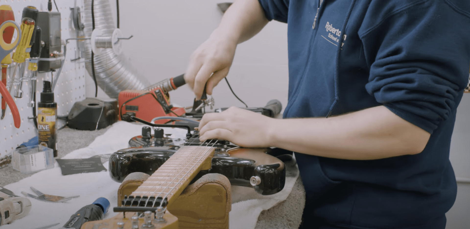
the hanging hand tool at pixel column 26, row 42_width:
2.4 cm
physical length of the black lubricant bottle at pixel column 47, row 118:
15.6 cm
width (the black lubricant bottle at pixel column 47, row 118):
3.9 cm
